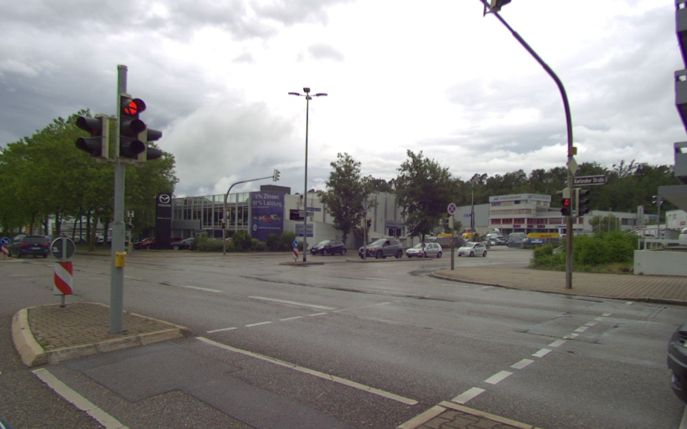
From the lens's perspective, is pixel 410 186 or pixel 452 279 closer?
pixel 452 279

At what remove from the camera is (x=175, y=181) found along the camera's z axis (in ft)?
153

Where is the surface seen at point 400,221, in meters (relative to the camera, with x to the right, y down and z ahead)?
(8.64, 0.99, 64.08)

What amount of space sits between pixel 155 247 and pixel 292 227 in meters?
15.5

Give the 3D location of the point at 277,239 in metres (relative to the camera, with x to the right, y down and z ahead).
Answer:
(-6.61, 2.48, 42.06)

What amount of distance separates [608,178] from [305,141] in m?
17.2

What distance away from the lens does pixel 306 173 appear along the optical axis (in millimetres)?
26085

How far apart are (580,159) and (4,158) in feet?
182

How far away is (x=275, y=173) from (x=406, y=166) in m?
28.9

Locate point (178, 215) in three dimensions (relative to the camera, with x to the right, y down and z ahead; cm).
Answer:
(-2379, 19, 6085)

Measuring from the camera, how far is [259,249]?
4112cm

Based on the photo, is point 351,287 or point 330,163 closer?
point 351,287

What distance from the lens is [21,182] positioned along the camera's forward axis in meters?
37.2

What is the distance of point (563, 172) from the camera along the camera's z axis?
13.4 meters

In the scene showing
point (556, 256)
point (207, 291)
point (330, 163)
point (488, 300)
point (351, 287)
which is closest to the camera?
point (488, 300)

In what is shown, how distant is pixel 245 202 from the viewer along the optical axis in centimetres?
4927

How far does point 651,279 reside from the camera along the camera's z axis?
565 inches

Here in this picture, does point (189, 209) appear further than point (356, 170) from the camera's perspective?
Yes

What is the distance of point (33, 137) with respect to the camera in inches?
1750

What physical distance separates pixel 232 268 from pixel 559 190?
567 inches

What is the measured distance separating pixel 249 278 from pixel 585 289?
1108cm

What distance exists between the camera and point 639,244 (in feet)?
55.6

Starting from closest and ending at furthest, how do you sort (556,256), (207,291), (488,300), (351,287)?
(488,300), (207,291), (351,287), (556,256)
